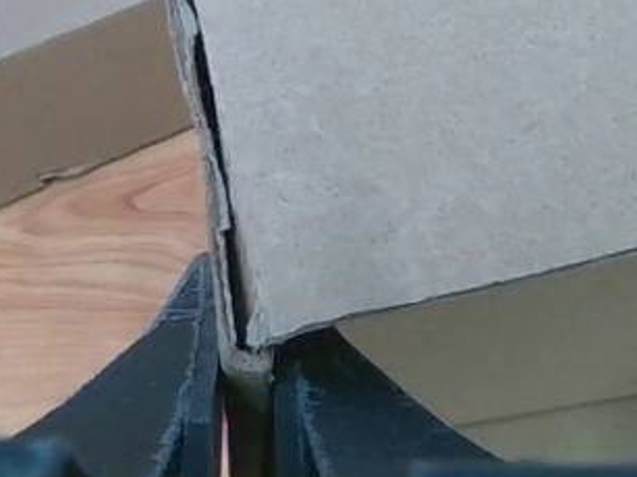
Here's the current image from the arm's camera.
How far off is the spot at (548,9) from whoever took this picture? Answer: 0.132 meters
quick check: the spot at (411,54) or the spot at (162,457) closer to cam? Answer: the spot at (162,457)
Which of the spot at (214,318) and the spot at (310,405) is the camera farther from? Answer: the spot at (214,318)
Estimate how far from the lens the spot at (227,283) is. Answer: 0.114 meters
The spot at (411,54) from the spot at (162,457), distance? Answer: 0.077 meters
